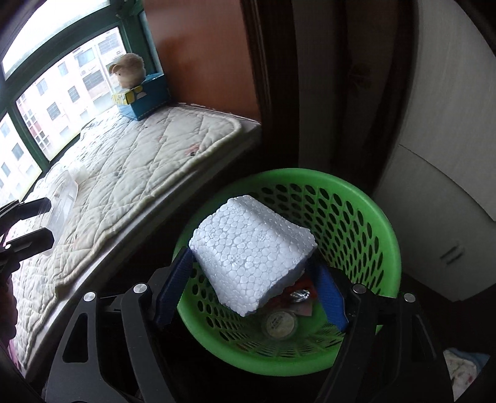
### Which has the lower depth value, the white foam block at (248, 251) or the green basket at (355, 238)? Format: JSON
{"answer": "white foam block"}

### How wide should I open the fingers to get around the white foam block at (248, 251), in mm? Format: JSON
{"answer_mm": 59}

